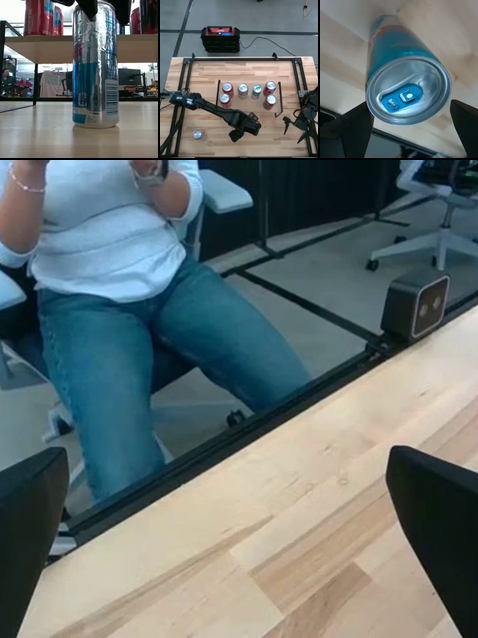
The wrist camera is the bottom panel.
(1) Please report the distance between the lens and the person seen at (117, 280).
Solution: 638 mm
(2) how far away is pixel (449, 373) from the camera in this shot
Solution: 348 mm
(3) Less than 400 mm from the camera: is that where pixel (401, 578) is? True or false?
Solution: true
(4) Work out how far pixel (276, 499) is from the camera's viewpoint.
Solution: 260 mm
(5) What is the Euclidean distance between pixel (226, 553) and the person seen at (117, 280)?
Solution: 515 mm
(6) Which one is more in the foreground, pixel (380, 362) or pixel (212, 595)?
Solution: pixel (212, 595)
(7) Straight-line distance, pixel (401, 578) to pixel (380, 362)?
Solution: 187 mm
